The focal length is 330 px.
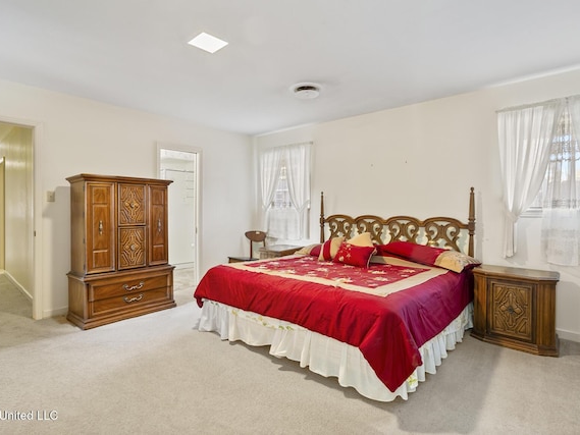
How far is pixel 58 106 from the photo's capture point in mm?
3781

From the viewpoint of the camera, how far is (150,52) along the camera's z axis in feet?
9.12

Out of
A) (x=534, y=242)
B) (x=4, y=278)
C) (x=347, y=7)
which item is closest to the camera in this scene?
(x=347, y=7)

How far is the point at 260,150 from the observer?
5887 mm

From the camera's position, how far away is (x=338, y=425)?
186 centimetres

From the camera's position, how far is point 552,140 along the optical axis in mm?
3085

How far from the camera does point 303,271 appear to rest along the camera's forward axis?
324 centimetres

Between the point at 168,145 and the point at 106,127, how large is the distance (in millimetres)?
823

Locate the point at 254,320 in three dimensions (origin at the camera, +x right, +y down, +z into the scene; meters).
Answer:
(-0.32, 0.92, 2.92)

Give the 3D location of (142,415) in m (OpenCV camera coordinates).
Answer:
(-0.89, 1.19, 1.97)

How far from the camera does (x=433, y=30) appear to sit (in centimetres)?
241

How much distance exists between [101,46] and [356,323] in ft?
9.58

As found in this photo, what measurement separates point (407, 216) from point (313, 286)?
2.05 meters

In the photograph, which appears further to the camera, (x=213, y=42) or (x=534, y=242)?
(x=534, y=242)

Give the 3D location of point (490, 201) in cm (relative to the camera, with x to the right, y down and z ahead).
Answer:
(219, -18, 352)

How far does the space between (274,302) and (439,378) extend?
4.44 feet

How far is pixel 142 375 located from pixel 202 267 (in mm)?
2819

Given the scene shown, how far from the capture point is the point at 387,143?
169 inches

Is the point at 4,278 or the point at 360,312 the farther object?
the point at 4,278

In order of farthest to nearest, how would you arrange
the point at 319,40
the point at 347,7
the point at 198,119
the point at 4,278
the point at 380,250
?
the point at 4,278 > the point at 198,119 > the point at 380,250 > the point at 319,40 > the point at 347,7

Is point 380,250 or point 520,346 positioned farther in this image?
point 380,250

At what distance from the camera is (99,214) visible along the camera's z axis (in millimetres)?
3617

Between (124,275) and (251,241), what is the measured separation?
6.98 feet
